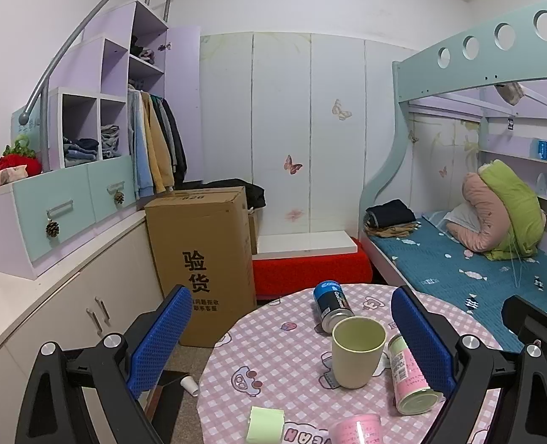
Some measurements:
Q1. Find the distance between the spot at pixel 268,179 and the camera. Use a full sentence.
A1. The depth at the spot at pixel 268,179 is 1.8 m.

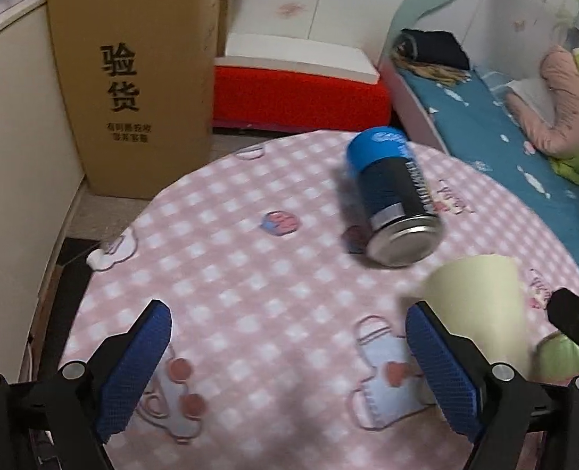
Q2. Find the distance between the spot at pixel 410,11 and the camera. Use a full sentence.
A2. The depth at the spot at pixel 410,11 is 1.2 m.

